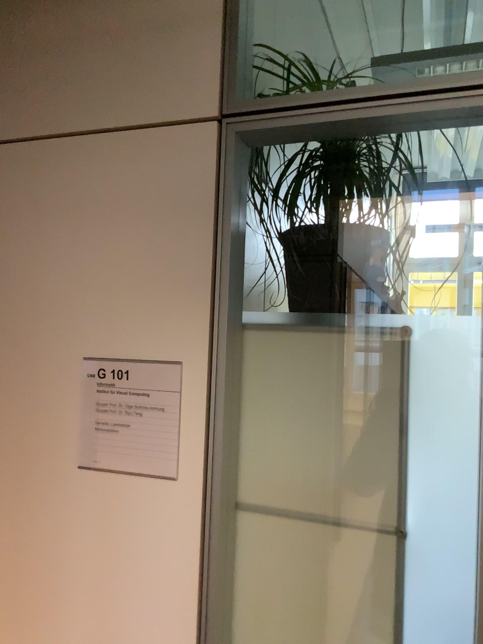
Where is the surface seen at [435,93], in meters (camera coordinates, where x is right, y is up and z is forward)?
(0.32, 0.36, 0.87)

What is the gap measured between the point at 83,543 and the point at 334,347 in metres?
0.61

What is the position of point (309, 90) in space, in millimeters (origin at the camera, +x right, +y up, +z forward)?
(131, 427, 1017)

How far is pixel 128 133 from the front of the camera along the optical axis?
105 centimetres

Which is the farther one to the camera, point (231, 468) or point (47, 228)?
point (47, 228)

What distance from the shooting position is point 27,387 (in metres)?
1.10

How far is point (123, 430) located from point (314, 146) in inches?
29.5

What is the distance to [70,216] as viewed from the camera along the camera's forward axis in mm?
1085

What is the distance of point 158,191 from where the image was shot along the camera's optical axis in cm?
102

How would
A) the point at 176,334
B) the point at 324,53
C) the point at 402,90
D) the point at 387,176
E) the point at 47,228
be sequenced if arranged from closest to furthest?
the point at 402,90
the point at 176,334
the point at 47,228
the point at 387,176
the point at 324,53

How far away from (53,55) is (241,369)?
77cm

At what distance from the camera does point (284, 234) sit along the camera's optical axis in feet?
4.08

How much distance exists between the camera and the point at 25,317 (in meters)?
1.12

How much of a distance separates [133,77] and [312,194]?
0.44m

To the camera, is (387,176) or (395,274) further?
(387,176)

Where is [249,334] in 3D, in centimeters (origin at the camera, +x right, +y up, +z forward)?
(2, -4, 106)

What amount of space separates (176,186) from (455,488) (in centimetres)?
73

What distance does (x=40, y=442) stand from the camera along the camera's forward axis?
1082 mm

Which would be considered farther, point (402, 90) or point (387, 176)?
point (387, 176)

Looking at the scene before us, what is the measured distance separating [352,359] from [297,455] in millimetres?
211

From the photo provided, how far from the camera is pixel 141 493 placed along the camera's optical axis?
3.26 feet

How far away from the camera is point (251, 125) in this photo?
0.97 meters

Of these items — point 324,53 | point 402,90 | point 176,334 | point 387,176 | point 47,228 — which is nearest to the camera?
point 402,90
